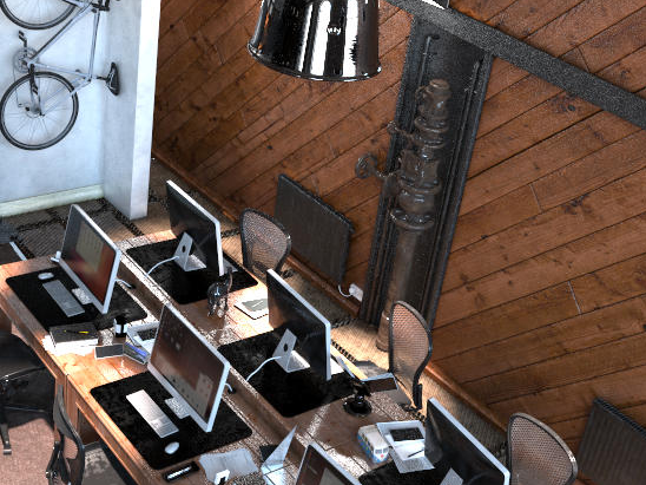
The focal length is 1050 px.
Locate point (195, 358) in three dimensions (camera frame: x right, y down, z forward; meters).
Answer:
(-0.76, 0.69, 6.32)

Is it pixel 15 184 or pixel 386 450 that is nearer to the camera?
pixel 386 450

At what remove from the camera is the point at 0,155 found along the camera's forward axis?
31.2ft

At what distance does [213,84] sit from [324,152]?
1.71m

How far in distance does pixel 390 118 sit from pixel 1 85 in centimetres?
344

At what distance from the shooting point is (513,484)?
6.68 m

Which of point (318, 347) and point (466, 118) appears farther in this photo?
point (466, 118)

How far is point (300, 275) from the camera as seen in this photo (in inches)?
377

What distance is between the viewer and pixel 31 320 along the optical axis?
7174mm

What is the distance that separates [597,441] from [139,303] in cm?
336

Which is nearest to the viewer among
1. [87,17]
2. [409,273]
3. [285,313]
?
[285,313]

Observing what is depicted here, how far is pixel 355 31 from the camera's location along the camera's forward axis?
3291 millimetres

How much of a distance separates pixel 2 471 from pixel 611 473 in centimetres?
407

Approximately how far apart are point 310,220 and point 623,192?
10.8ft

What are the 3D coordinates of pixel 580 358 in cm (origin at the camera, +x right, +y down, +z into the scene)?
(181, 81, 723)

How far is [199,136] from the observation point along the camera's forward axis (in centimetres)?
1055

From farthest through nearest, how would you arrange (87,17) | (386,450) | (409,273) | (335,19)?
1. (87,17)
2. (409,273)
3. (386,450)
4. (335,19)

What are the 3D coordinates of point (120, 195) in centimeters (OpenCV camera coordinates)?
(-191, -45, 1005)

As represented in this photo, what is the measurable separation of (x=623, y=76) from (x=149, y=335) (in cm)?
355

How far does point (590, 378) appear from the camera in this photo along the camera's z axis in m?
7.22

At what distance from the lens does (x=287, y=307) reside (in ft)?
22.7

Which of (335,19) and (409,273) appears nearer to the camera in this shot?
(335,19)

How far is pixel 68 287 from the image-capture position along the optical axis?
7564mm
